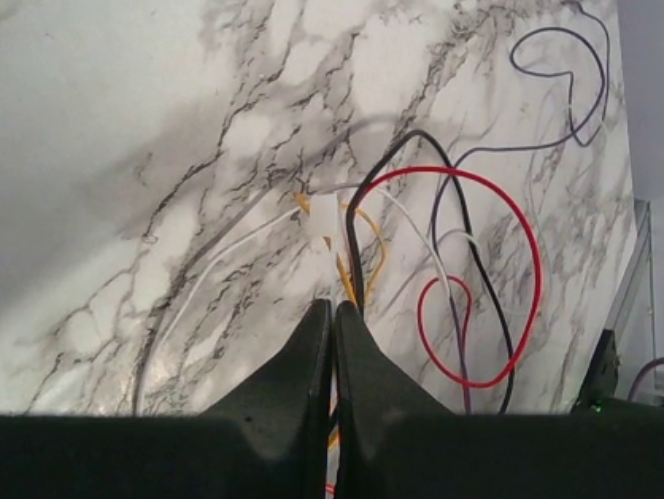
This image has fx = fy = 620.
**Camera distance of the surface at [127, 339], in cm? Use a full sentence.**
Measured from the camera, the surface at [127, 339] is 16.7 cm away.

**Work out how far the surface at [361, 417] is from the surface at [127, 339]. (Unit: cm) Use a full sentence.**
The surface at [127, 339] lies at a distance from the surface at [361, 417] of about 10.6 cm.

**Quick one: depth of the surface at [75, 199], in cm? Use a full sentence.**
The surface at [75, 199] appears at a camera distance of 15.2 cm.

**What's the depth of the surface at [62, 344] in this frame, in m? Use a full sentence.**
In camera coordinates, the surface at [62, 344] has a depth of 0.152 m.

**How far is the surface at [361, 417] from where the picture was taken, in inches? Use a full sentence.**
The range from the camera to the surface at [361, 417] is 3.1 in.

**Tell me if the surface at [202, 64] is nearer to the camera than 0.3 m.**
yes

